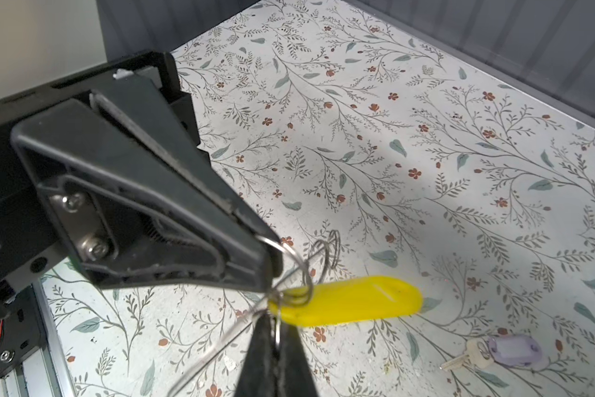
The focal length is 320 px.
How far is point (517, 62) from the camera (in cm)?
53.2
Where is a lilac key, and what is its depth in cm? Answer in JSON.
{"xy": [514, 350], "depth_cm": 31.5}
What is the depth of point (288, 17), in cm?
68.6
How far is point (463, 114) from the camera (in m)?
0.49
